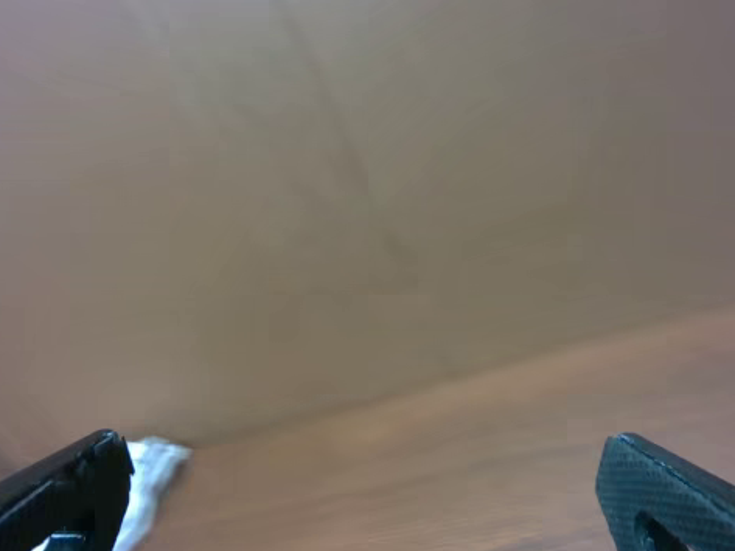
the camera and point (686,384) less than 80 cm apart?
yes
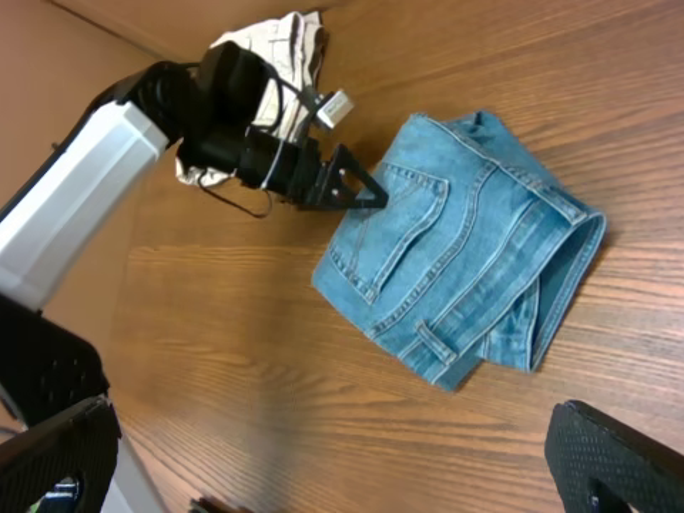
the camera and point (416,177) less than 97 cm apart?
yes
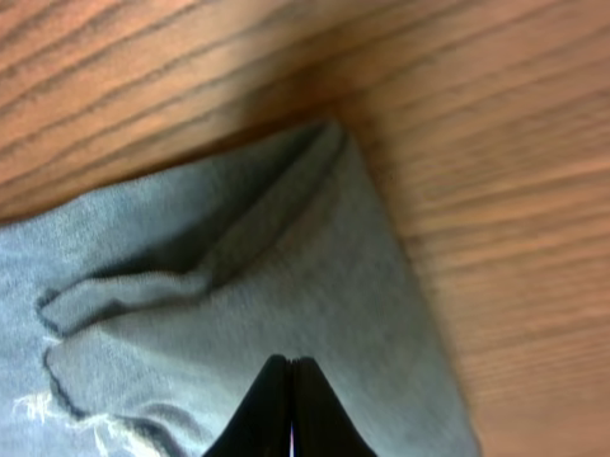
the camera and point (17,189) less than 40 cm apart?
yes
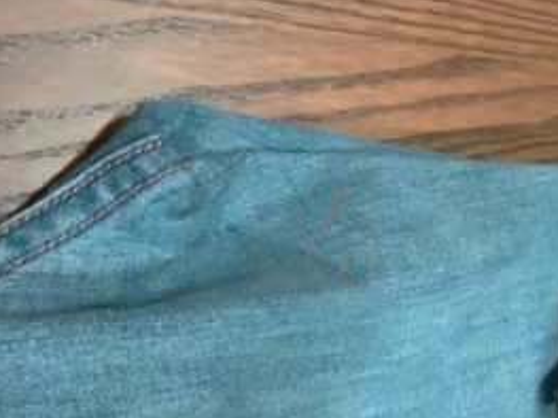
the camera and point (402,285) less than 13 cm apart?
no
